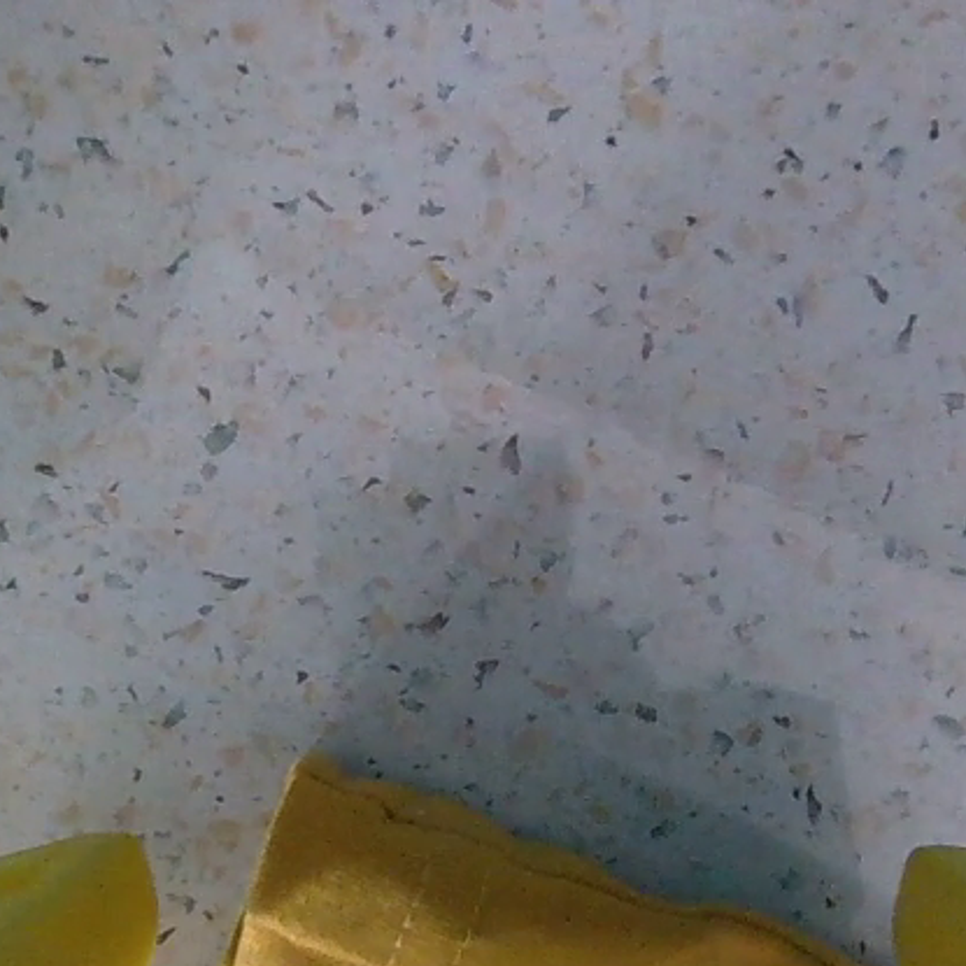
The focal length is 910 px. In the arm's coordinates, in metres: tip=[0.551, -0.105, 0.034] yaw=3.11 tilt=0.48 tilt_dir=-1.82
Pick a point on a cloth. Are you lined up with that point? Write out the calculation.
Cloth: pixel (429, 964)
Going straight down, the gripper lands at: (510, 853)
Offset right in the image ≈ -0.010 m
Offset up in the image ≈ -0.012 m
Image right, in the arm's axes = (cos(yaw), sin(yaw)) = (cos(3.11), sin(3.11)) = (-1.000, 0.032)
Image up, in the arm's axes = (-sin(yaw), cos(yaw)) = (-0.032, -1.000)
Move = offset right × image right + offset up × image up = -0.010 × (-1.000, 0.032) + (-0.012) × (-0.032, -1.000) = (0.010, 0.012) m
Goal = tip + move = (0.551, -0.105) + (0.010, 0.012) = (0.561, -0.093) m
Distance to move = √(0.010² + 0.012²) = 0.016 m
Lined up (within 0.02 m)? 0.016 < 0.02, so yes
